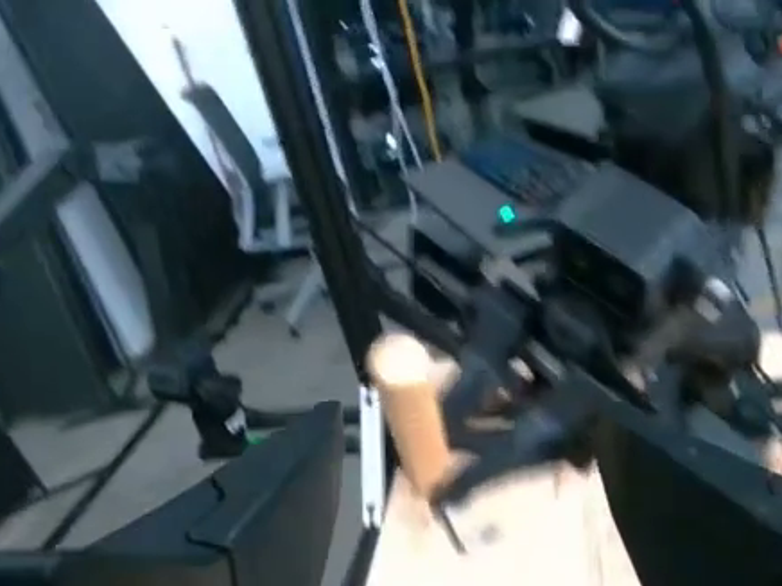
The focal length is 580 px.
| remaining stroke from fingertips to the wooden handle (inches) | 2.0 |
| the wooden handle L-R distance from jaws (inches; count right as positive) | -0.7 |
